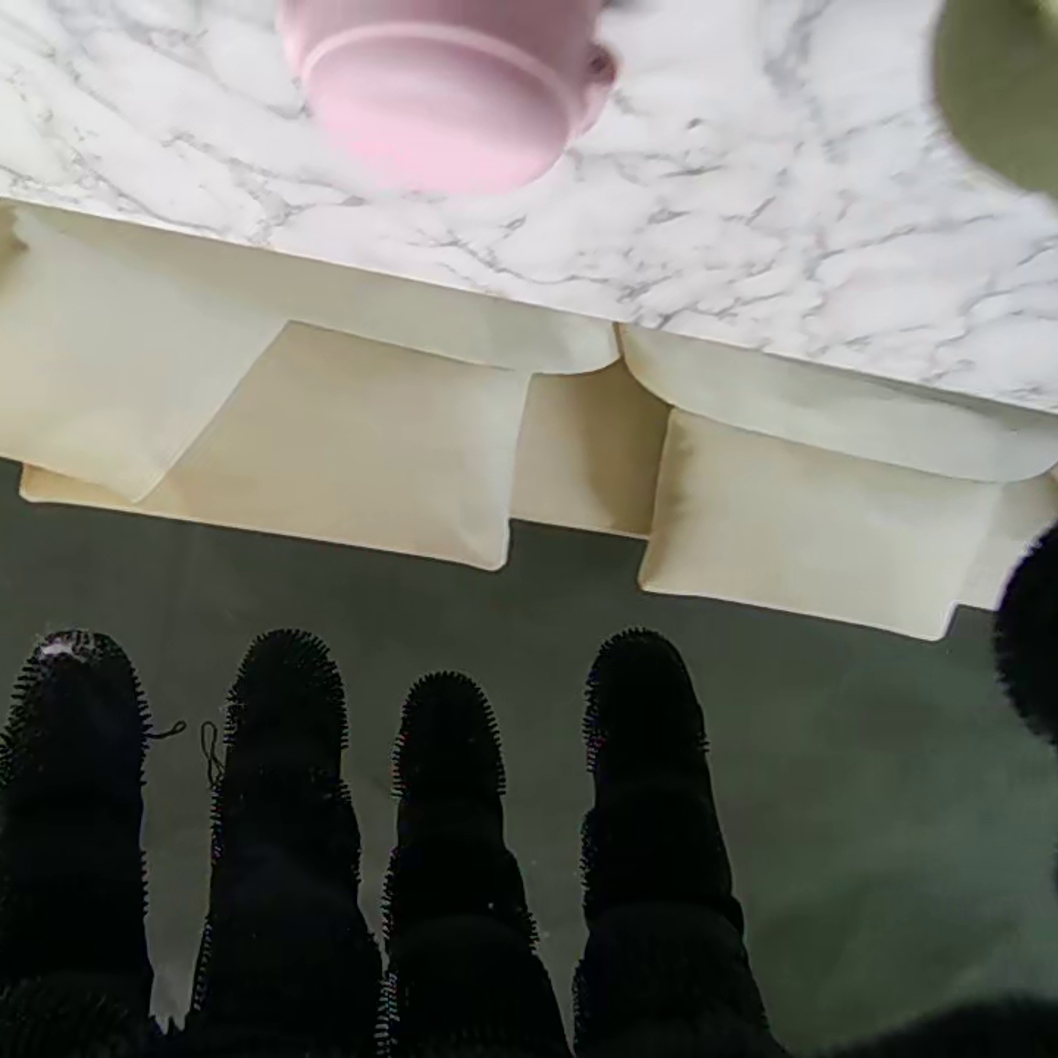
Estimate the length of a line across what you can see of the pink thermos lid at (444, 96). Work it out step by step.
Physical span ≈ 6.5 cm
Opposite edges: (307, 96), (606, 96)
Span in pixels = 606 - 307 = 299 px
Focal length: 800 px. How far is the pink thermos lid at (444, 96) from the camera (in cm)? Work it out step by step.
Distance = focal length × physical span / span in pixels = 800 × 6.5 / 299 = 17.4 cm
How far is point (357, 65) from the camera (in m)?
0.16
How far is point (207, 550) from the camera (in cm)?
54.0
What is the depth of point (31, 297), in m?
0.48
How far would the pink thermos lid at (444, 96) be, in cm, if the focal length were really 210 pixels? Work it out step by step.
Distance = focal length × physical span / span in pixels = 210 × 6.5 / 299 = 4.6 cm
